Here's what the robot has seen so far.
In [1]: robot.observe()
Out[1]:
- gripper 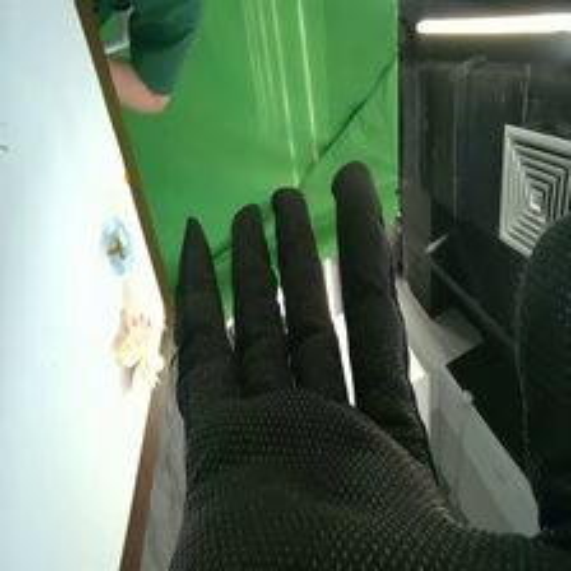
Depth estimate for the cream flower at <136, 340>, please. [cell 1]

13.0 inches

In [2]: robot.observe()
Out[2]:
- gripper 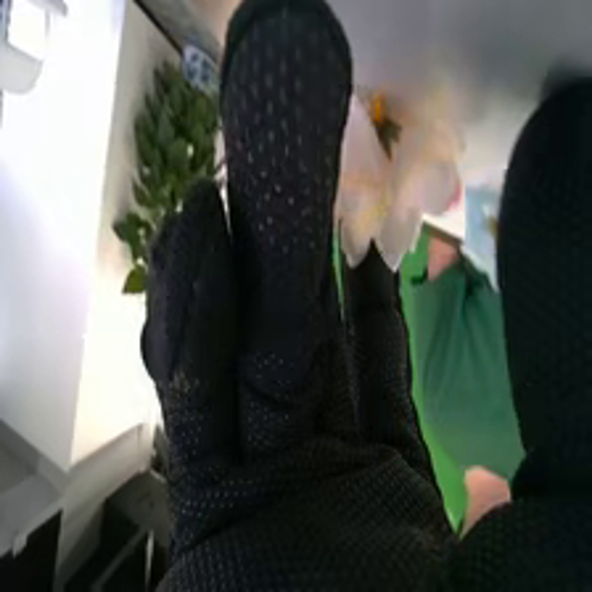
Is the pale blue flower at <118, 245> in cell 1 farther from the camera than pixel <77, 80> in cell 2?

nope

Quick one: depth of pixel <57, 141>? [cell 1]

11.0 inches

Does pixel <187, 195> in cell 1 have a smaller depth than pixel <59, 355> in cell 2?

yep

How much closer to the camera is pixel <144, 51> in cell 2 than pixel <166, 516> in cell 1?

10.5 inches

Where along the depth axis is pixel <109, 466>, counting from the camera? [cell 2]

91.8 inches

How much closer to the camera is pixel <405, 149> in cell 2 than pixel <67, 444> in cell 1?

4.6 inches

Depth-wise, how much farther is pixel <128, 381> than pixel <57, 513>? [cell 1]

4.8 inches

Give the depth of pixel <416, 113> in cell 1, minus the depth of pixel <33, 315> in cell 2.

26.2 inches

